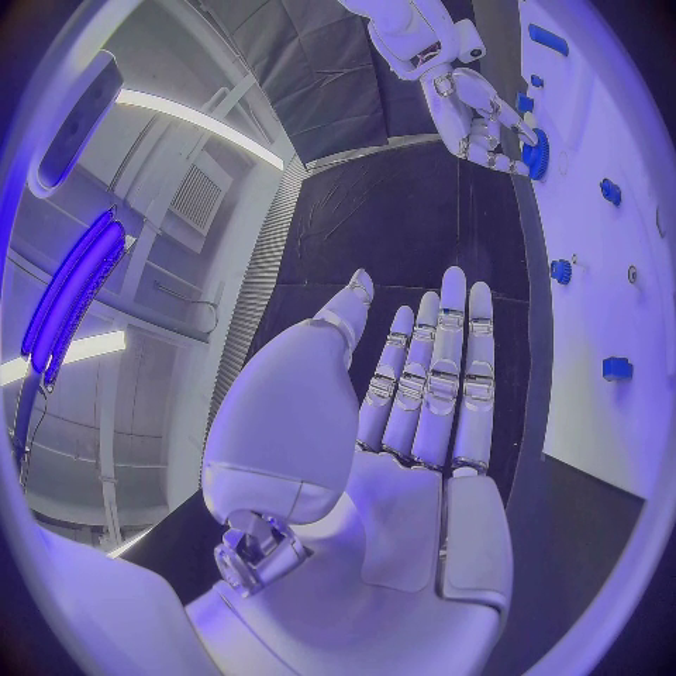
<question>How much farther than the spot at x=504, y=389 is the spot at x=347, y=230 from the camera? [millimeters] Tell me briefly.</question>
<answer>Just about 355 millimetres.</answer>
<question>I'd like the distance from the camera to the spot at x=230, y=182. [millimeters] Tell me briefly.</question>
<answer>That's 1482 millimetres.</answer>
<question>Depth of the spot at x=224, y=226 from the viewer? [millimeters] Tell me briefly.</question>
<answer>Roughly 1497 millimetres.</answer>
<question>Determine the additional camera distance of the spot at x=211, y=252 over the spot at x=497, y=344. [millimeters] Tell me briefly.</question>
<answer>Approximately 1028 millimetres.</answer>
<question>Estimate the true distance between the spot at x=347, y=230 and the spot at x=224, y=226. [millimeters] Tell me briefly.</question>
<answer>Somewhere around 1429 millimetres.</answer>
